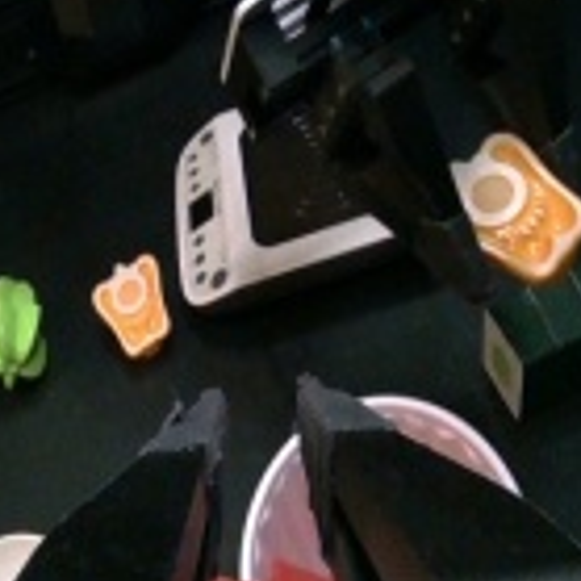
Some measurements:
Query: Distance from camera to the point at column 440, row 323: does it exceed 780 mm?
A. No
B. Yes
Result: A
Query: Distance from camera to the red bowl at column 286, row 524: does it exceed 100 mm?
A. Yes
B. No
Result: A
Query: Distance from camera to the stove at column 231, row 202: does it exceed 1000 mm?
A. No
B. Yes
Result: A
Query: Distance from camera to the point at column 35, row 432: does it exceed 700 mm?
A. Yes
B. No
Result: B
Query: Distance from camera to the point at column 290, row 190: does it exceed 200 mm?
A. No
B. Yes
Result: B
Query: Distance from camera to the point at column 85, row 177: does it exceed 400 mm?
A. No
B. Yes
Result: B
